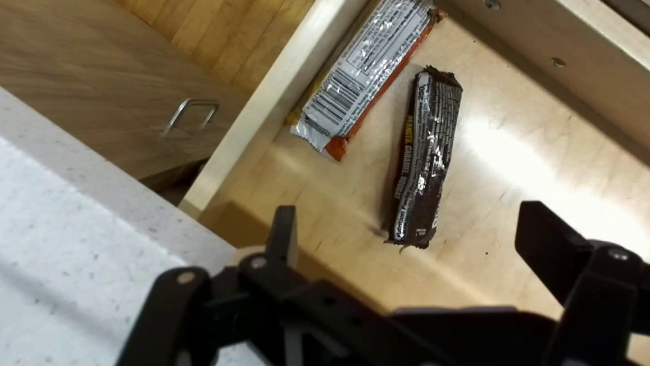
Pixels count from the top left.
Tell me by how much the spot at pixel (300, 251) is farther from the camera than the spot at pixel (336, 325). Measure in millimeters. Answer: 234 millimeters
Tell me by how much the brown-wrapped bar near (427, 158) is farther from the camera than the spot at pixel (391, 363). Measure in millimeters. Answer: 198 millimeters
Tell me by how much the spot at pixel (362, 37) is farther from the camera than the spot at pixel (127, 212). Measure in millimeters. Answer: 98 millimeters
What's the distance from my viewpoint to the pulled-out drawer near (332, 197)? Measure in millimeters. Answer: 308 millimeters
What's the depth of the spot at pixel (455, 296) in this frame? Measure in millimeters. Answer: 316 millimeters
